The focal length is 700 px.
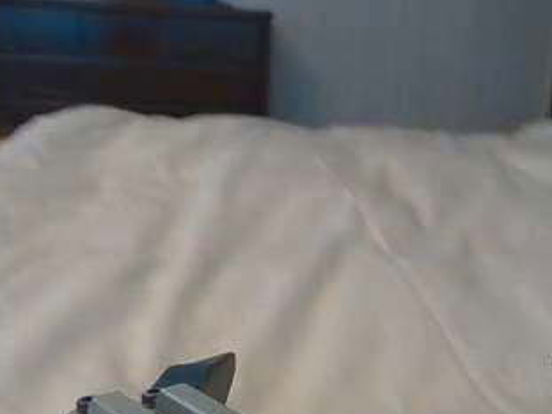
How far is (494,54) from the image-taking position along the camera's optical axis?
354.3 cm

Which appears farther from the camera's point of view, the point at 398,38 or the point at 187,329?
the point at 398,38

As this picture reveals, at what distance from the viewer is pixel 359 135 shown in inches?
54.80

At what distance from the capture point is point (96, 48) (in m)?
2.878

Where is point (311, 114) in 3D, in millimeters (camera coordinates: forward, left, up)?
(3521, -182, 463)

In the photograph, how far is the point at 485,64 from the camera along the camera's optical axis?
3.550 m

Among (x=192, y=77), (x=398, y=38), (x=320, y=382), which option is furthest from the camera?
(x=398, y=38)

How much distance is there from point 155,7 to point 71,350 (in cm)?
258.4

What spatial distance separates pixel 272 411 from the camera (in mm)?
404

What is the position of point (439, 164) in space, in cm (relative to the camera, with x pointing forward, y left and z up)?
(111.1, -26.4, 6.9)

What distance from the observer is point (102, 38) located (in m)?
2.871

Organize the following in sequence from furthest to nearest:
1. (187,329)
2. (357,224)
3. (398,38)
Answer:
(398,38) → (357,224) → (187,329)

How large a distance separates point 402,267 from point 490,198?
0.353 m

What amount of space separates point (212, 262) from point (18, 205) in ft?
0.791

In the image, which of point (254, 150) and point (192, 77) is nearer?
point (254, 150)

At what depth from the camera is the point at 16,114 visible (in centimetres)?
291.2

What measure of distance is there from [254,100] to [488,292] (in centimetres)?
248.7

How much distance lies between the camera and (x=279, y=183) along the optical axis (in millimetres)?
900

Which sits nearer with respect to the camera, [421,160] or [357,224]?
[357,224]

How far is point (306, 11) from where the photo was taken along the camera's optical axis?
3.393m

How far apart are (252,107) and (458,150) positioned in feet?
5.860

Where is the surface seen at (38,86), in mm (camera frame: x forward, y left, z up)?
(2892, 933, 478)

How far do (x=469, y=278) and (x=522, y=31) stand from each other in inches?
129.20
